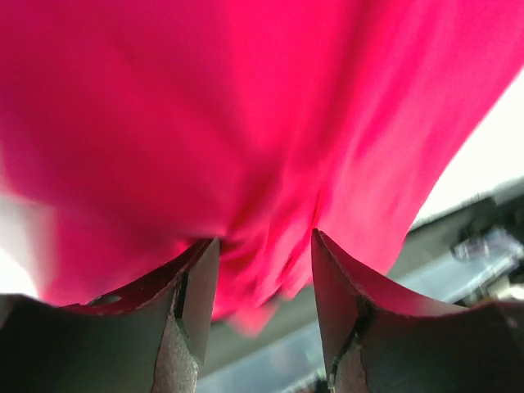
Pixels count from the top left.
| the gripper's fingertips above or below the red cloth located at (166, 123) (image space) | below |
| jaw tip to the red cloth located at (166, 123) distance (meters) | 0.070 |
